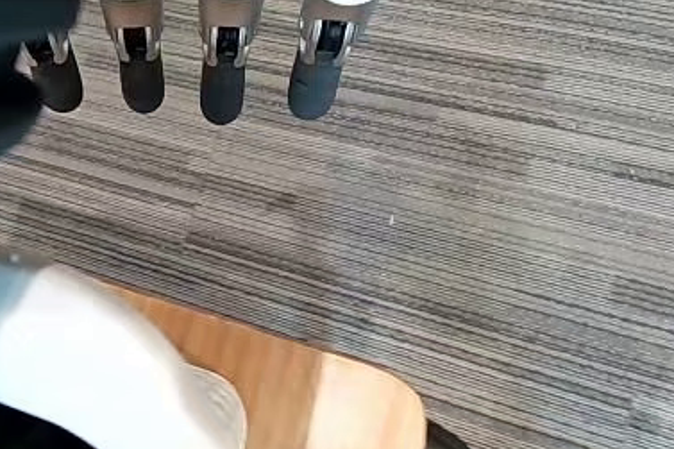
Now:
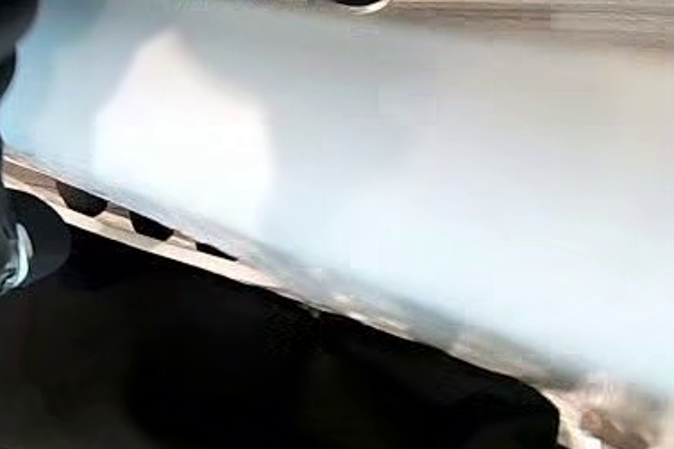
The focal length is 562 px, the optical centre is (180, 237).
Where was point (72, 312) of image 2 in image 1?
out of view
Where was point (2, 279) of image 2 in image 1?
on the gripper
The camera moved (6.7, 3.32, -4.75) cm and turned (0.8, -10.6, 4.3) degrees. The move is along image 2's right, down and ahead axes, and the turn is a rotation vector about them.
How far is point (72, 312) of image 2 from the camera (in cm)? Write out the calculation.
Same point in image 1: out of view, so can't triangulate
Estimated depth ≈ 15.6 cm
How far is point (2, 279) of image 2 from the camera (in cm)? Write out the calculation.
Same point in image 1: it moves with the camera, so can't triangulate
Estimated depth ≈ 9.4 cm
